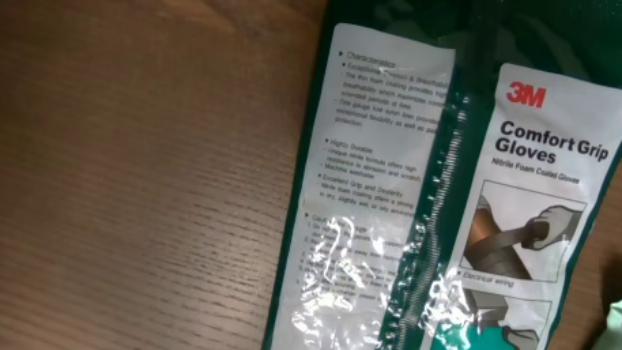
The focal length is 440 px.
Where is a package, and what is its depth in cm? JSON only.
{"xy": [481, 91], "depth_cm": 17.8}
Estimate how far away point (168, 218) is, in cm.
21.3
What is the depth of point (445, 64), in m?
0.177
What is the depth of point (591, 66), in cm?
17.8
